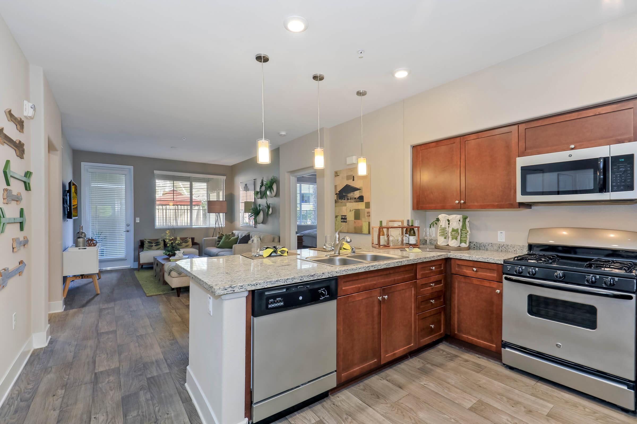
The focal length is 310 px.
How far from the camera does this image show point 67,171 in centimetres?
549

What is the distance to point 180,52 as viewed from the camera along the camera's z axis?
263 centimetres

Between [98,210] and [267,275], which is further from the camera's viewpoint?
[98,210]

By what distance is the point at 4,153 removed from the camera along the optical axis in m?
2.19

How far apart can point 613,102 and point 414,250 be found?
6.26ft

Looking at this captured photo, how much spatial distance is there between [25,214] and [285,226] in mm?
3740

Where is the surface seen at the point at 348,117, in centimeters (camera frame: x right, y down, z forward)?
(44, -136, 439)

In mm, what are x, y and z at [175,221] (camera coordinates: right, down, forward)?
(-3675, 255, 7840)

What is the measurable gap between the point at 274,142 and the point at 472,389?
4.91m

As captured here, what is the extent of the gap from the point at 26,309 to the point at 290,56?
3283 mm

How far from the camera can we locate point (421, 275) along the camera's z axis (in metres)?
2.74

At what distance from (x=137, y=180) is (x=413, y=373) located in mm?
7345

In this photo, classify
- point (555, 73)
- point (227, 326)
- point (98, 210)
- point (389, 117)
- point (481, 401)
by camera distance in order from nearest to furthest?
point (227, 326) → point (481, 401) → point (555, 73) → point (389, 117) → point (98, 210)

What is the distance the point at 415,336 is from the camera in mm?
2717

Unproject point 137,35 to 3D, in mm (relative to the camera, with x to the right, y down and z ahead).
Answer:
(-1410, -1377, 2381)

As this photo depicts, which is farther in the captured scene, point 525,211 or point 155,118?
point 155,118

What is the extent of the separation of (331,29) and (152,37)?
4.64 ft

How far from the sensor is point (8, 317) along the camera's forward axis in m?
2.27

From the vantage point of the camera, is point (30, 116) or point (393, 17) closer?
point (393, 17)

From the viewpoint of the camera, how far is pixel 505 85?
2.82 metres

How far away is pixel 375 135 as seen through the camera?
4078mm

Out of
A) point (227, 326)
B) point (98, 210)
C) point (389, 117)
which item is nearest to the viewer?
point (227, 326)

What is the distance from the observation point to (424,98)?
349 centimetres
